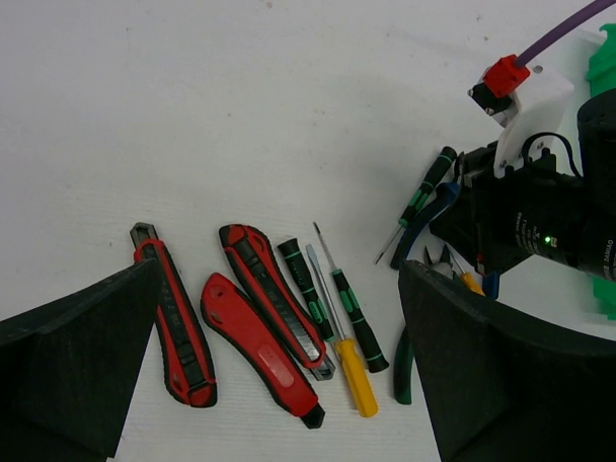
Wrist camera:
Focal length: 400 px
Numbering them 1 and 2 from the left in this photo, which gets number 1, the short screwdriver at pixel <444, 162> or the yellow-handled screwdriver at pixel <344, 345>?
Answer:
The yellow-handled screwdriver.
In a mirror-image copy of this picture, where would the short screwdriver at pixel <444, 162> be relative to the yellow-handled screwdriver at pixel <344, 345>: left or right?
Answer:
Left.
